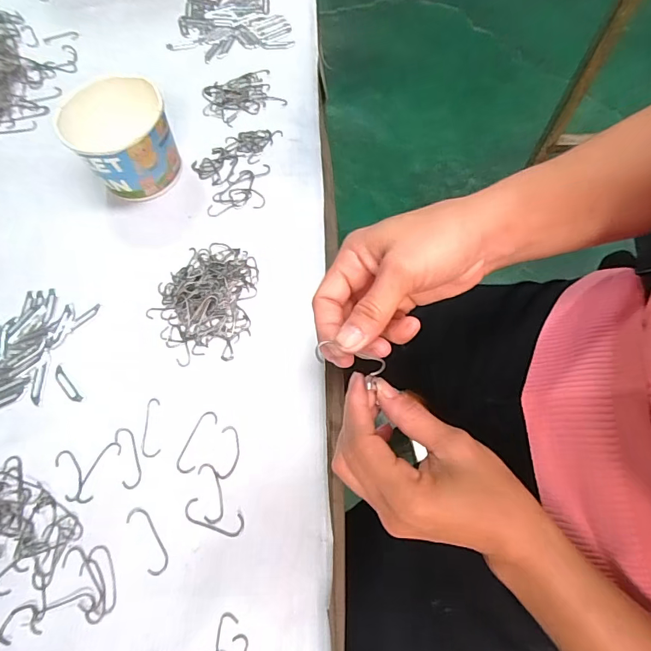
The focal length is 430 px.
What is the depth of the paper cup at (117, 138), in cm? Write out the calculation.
Edge pixels: (81, 88), (174, 182)
True size ≈ 12.6 cm
Apparent size = √((174 - 81)² + (182 - 88)²) = 132 px
Distance = focal length × true size / apparent size = 430 × 12.6 / 132 = 41.0 cm
